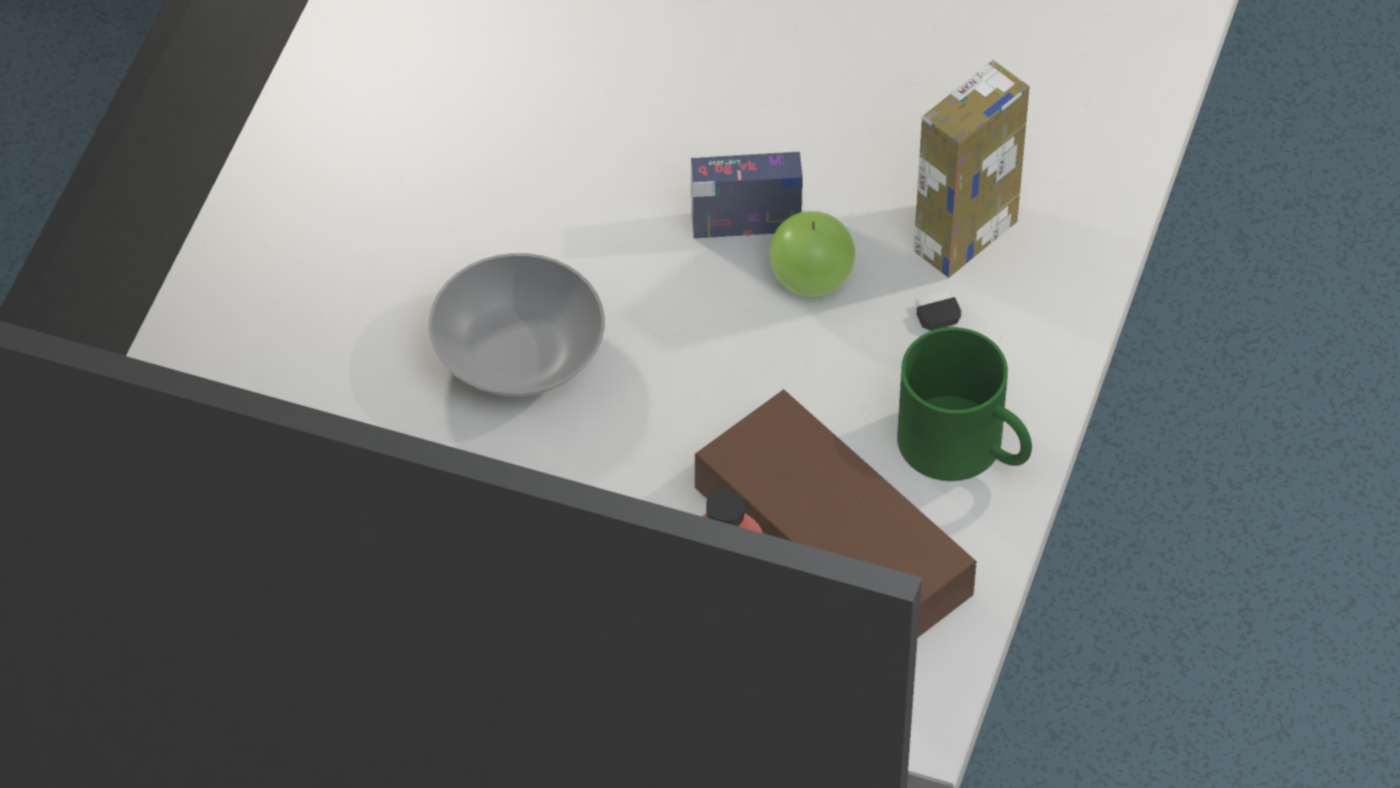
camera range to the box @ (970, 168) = 3.72 metres.
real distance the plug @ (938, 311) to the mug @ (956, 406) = 0.09 metres.
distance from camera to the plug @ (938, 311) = 3.79 metres.
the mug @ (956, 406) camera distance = 3.74 metres.
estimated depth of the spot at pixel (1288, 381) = 4.80 metres.
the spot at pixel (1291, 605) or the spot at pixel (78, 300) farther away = The spot at pixel (1291, 605).
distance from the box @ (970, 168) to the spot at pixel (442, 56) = 0.52 metres.
